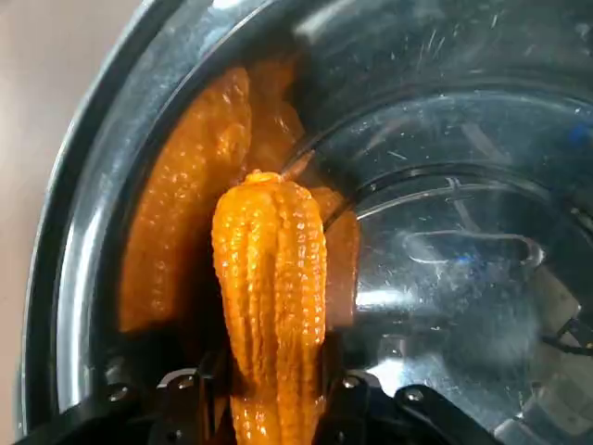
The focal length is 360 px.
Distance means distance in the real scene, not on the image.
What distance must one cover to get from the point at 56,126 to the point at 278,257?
0.326 m

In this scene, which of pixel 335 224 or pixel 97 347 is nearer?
pixel 97 347

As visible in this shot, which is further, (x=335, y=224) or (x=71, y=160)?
(x=335, y=224)

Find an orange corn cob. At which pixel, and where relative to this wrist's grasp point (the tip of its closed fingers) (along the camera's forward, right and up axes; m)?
[272,278], offset (-0.032, 0.000, 0.036)

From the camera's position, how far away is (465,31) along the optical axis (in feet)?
0.433

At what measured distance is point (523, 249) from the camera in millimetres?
160

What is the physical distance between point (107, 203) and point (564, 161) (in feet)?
0.574

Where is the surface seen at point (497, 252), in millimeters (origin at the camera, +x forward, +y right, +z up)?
(161, 90, -13)

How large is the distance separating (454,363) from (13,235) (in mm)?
416

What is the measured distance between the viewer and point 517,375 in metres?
0.162

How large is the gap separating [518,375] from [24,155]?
0.449 metres

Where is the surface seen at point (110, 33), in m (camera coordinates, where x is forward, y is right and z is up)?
(0.313, -0.165, 0.168)

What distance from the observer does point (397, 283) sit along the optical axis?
0.547 ft

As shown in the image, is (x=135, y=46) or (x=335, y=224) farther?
(x=335, y=224)

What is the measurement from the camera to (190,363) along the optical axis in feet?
0.473

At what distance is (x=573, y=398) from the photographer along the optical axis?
6.03 inches

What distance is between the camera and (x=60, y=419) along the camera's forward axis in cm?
9.1

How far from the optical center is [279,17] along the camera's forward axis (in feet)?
0.343
